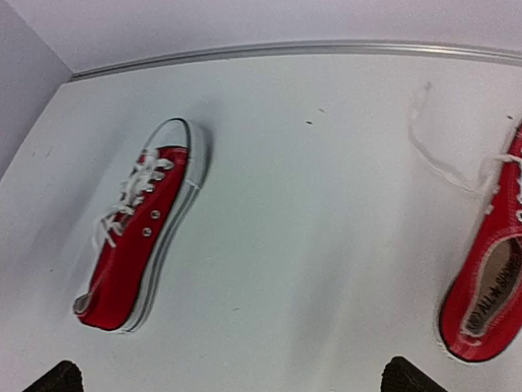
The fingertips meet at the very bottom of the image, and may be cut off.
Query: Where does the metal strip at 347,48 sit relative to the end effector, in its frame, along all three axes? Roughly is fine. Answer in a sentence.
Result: Relative to the gripper's fingertips, the metal strip at 347,48 is positioned 145 mm right, 89 mm up and 386 mm forward.
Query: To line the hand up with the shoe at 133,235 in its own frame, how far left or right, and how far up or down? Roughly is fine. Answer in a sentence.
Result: The in-plane displacement from the gripper axis to the shoe at 133,235 amounts to 96 mm left and 81 mm down.
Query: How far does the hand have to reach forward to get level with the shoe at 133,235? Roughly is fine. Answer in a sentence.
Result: Ignoring sideways offset, the shoe at 133,235 is ahead of the fingertips along the gripper's axis by 216 mm.
